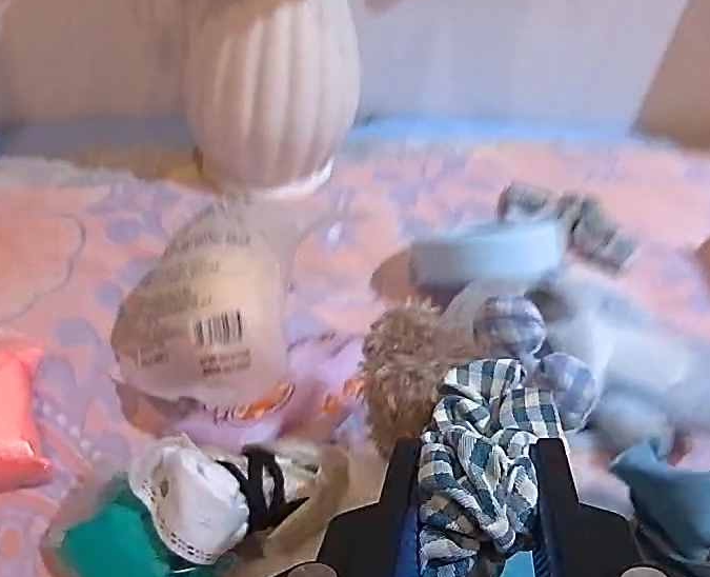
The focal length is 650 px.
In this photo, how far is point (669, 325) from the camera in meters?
0.311

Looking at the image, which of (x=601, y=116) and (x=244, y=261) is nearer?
(x=244, y=261)

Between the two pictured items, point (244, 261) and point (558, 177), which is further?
point (558, 177)

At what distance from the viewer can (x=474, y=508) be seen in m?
0.108

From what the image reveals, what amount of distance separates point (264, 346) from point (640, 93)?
41.0 centimetres

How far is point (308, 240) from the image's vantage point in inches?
12.53

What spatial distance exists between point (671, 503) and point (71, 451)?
0.206 meters

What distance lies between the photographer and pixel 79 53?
362 millimetres

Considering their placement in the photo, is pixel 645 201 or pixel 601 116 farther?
pixel 601 116

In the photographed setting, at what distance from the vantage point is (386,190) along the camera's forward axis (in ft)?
1.172

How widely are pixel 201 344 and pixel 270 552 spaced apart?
7.9 centimetres

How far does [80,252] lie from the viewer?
0.287 metres

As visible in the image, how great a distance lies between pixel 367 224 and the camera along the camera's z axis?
0.333 m

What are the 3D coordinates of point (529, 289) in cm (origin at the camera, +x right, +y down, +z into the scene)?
(6.5, 0.0, 23.7)

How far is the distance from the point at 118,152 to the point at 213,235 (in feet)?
0.587

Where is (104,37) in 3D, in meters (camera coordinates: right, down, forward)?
(-0.160, -0.151, 0.359)

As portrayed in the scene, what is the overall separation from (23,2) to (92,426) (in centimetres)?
26.4

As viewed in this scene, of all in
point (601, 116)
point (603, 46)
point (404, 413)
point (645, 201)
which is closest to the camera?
point (404, 413)

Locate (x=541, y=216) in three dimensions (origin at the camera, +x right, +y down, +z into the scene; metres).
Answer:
(0.102, -0.040, 0.344)

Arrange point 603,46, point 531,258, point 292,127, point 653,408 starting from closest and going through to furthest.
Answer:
1. point 653,408
2. point 531,258
3. point 292,127
4. point 603,46

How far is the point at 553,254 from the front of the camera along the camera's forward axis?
0.271m

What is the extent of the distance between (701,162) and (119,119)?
16.90 inches

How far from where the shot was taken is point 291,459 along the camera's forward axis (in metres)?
0.176
